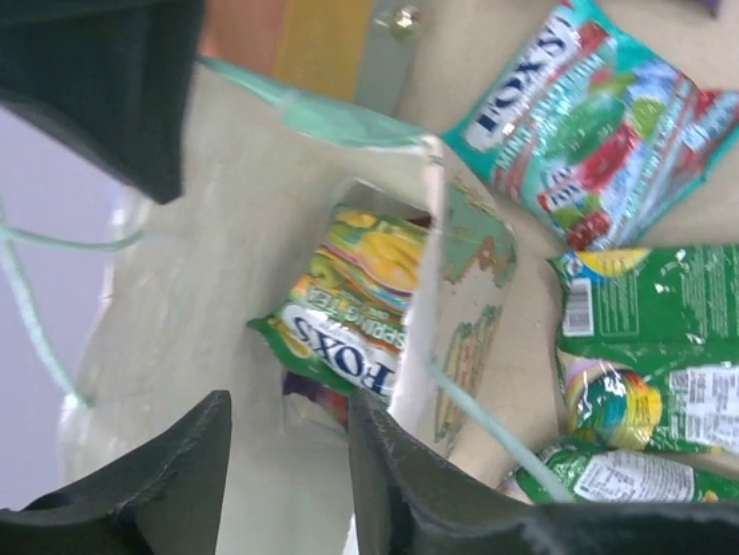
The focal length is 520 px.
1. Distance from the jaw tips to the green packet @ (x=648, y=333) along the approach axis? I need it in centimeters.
12.1 centimetres
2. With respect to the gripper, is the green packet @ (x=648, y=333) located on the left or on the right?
Right
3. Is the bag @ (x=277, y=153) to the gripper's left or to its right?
Left
